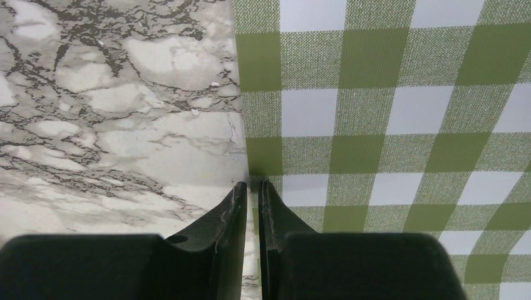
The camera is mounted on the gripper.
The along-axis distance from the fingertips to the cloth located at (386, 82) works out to 1.7 centimeters.
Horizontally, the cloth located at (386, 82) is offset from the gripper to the right.
